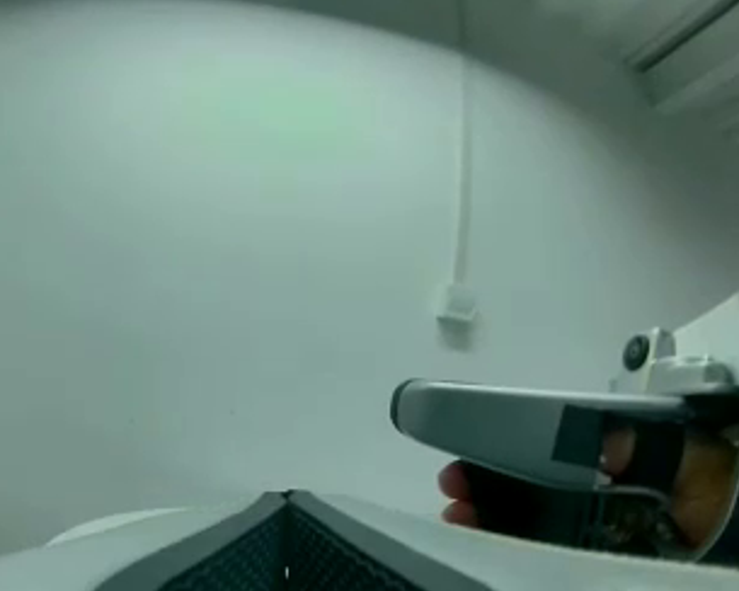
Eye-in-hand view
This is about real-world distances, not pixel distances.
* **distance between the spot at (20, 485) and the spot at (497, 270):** 1513 mm
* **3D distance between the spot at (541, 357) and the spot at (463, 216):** 493 mm
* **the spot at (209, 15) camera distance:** 956 mm
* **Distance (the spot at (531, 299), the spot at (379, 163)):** 619 mm
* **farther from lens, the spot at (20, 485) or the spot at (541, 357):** the spot at (541, 357)
